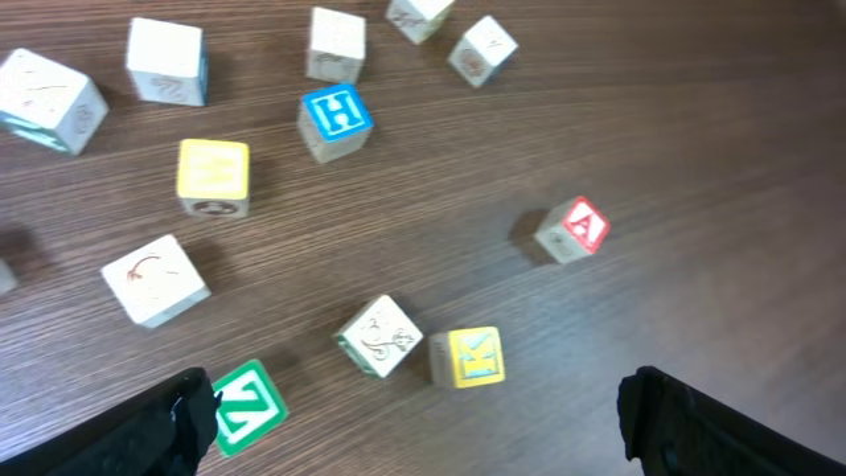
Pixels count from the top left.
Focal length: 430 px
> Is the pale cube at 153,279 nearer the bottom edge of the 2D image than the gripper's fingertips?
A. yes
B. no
B.
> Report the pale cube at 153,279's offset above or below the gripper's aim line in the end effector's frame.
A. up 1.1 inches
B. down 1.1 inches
B.
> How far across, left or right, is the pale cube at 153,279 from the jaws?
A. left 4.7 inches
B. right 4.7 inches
A.
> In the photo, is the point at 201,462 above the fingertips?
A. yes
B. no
B.
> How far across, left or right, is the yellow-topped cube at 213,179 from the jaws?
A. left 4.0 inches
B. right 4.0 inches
A.
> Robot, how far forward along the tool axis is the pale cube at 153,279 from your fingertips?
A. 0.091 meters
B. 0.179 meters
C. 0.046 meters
A.
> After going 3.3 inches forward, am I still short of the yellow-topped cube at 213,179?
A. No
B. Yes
B.
